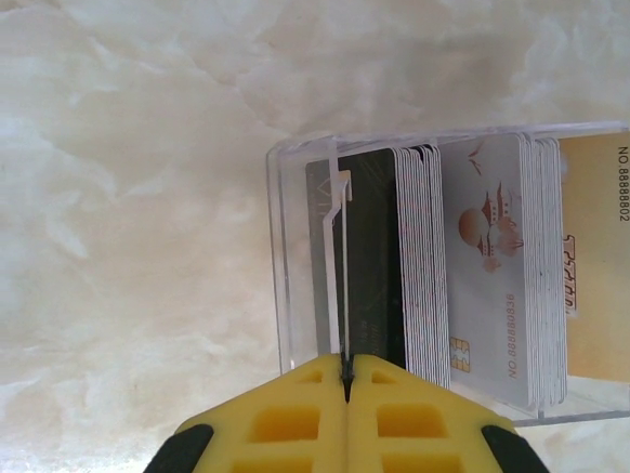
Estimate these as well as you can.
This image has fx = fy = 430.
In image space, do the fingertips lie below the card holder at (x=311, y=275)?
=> Yes.
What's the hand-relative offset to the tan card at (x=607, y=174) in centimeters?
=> Relative to the jaws and in their own frame, the tan card is 8.9 cm right, 2.3 cm up and 6.7 cm forward.
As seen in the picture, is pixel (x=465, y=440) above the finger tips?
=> No.
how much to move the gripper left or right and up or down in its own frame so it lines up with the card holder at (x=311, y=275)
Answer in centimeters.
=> The alignment correction needed for the card holder at (x=311, y=275) in gripper coordinates is 1.5 cm left and 2.9 cm down.
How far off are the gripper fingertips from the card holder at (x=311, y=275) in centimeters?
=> From the fingertips, the distance to the card holder comes to 9.2 cm.
